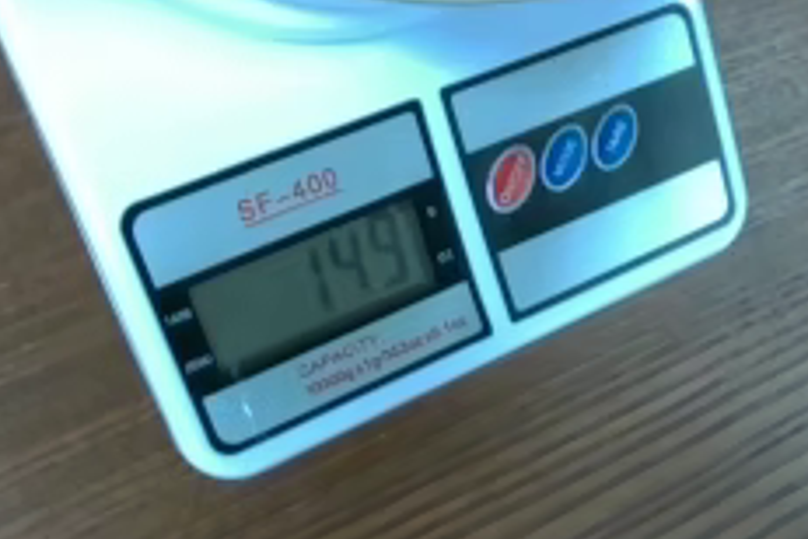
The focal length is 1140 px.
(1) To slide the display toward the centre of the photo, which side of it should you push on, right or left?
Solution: left
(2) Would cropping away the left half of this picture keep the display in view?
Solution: no
